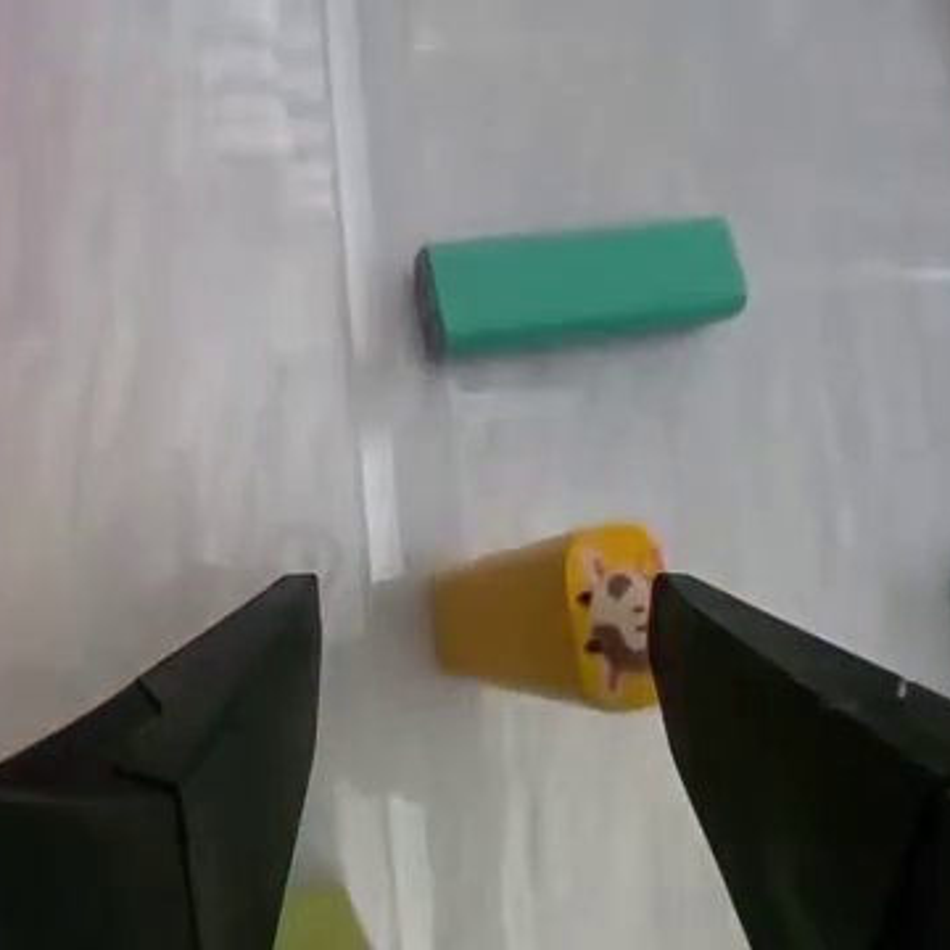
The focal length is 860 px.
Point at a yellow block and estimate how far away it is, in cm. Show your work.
Location: (552, 613)
Edge pixels: (546, 539), (546, 695)
Apparent size = 695 - 539 = 156 px
True size ≈ 2.5 cm
Distance from the camera = focal length · true size / apparent size = 860 · 2.5 / 156 = 13.8 cm
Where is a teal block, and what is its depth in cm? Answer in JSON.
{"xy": [581, 281], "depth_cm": 19.6}
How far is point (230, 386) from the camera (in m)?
0.193
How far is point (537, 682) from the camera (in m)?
0.139
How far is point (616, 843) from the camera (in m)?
0.193
